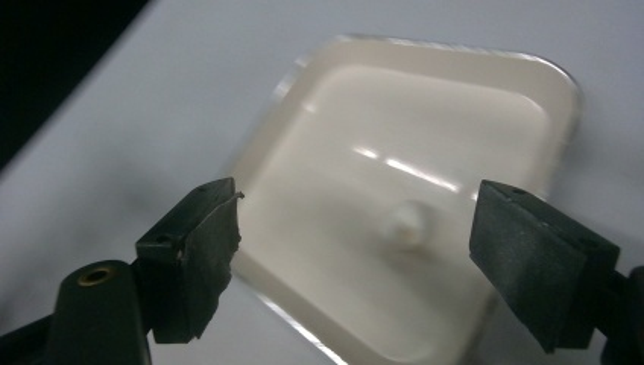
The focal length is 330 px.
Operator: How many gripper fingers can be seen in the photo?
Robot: Two gripper fingers can be seen, one on each side.
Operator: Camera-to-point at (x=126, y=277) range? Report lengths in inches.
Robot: About 2.4 in.
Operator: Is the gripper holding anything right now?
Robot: No, there is nothing between its open fingers that it is gripping.
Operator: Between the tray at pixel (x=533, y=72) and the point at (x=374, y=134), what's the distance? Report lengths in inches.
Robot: About 3.1 in.
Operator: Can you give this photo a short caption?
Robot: Open gripper above a pale, shallow tray
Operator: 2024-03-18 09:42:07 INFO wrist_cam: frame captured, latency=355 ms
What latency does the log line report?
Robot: 355 ms
